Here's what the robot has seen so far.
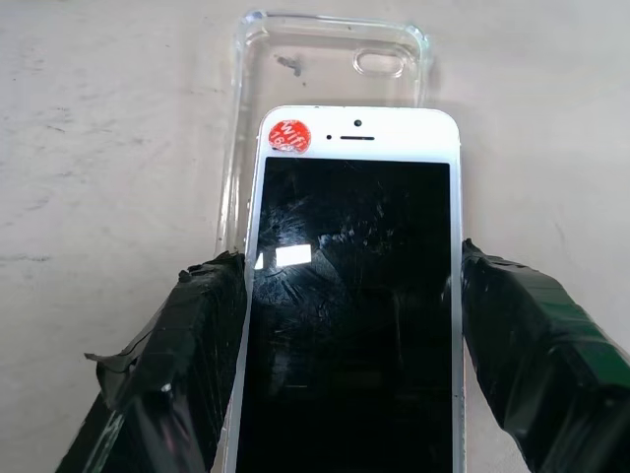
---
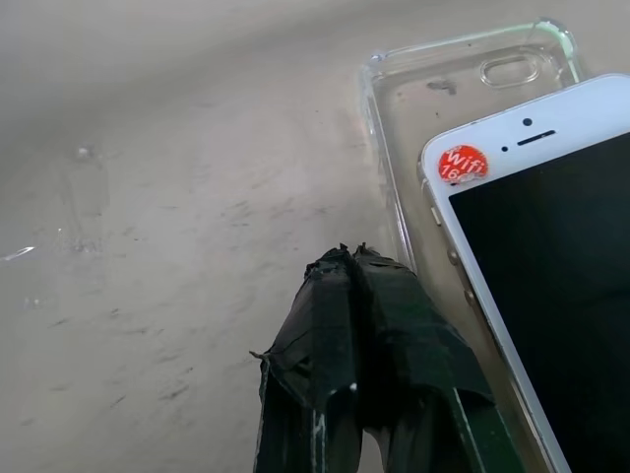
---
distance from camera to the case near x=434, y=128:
11 cm
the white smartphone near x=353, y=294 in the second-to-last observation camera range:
9 cm
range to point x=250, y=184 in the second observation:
11 cm
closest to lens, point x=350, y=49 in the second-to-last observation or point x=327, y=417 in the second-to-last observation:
point x=327, y=417 in the second-to-last observation
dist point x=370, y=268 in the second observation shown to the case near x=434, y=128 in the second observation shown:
5 cm
